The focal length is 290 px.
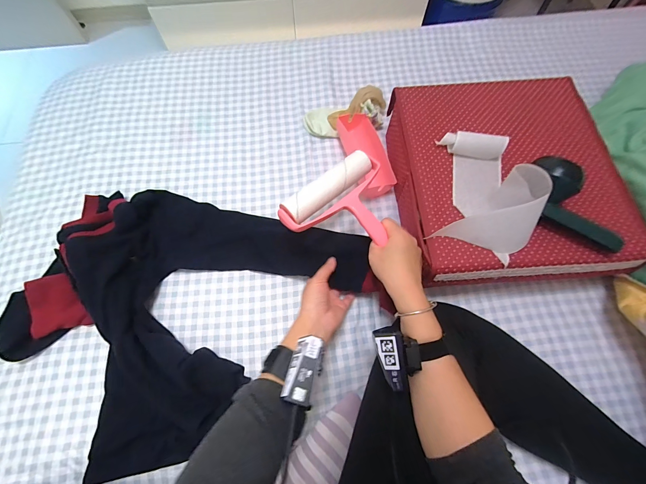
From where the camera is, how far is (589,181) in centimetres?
45.6

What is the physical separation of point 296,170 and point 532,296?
0.485m

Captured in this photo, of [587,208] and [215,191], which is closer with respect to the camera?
[587,208]

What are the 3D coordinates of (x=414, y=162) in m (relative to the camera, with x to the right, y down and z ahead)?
(0.147, -0.128, 0.469)

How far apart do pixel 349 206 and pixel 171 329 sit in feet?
1.149

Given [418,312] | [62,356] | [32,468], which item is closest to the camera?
[418,312]

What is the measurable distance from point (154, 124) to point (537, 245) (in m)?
0.745

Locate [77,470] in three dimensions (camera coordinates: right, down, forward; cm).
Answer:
(-33.5, 31.2, 39.9)

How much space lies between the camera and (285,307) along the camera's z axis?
49.2 centimetres

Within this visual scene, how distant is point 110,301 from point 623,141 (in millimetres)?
864

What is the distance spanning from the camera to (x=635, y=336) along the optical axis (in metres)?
0.467

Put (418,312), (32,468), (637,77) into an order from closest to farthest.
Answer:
1. (418,312)
2. (32,468)
3. (637,77)

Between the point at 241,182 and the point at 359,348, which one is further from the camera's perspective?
the point at 241,182

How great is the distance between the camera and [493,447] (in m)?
0.308

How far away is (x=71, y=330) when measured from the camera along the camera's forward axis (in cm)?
46.6

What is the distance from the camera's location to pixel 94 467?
39.7 centimetres

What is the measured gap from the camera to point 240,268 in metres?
0.517

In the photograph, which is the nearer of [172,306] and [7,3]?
[172,306]

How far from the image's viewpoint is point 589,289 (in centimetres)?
50.9

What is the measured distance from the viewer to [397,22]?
1.359 meters

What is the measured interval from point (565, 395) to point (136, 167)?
82.1 centimetres

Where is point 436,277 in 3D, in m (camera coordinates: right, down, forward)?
(0.162, 0.051, 0.418)

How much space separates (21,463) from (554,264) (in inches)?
30.94
